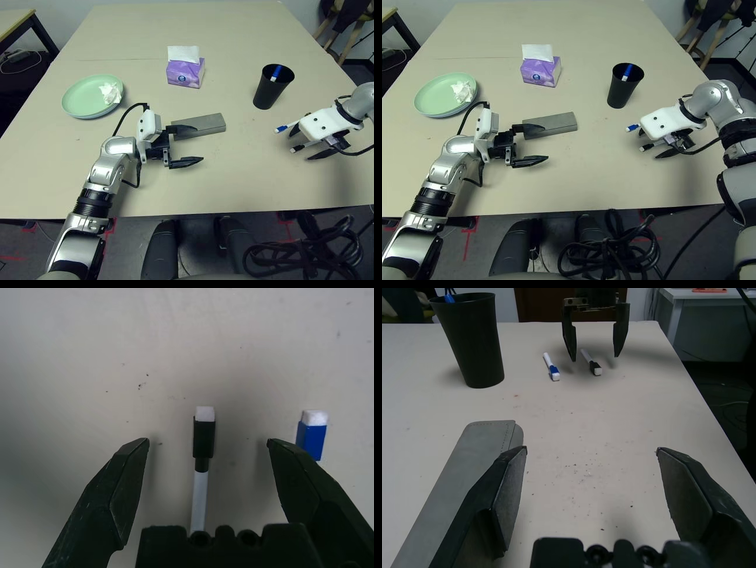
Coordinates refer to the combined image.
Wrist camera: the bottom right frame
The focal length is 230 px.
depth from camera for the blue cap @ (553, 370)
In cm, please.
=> The camera sees the blue cap @ (553, 370) at a depth of 36.1 cm.
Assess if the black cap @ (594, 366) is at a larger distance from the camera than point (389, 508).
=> yes
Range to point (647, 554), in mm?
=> In this image, the depth of point (647, 554) is roughly 60 mm.
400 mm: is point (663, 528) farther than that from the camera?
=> no
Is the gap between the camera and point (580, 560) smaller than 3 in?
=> yes
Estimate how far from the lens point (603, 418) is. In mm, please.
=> In this image, the depth of point (603, 418) is roughly 276 mm.
